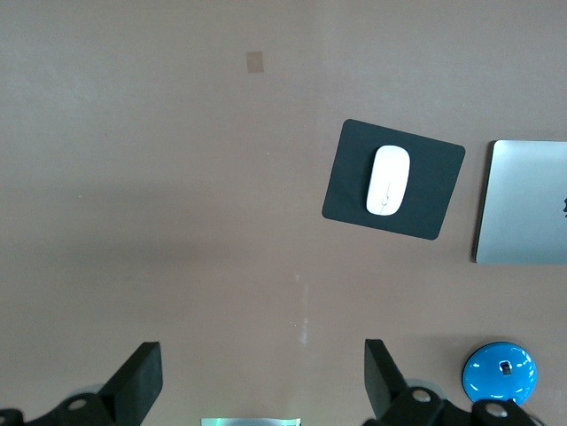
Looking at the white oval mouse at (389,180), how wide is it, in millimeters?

57 mm

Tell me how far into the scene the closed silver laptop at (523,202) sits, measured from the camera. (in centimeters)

57.4 cm

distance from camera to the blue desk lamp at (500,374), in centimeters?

63.4 cm

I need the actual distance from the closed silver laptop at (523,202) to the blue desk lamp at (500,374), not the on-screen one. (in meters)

0.322 m

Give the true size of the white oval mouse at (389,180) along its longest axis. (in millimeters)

111 mm

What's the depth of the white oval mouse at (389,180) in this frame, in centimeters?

54.4 cm

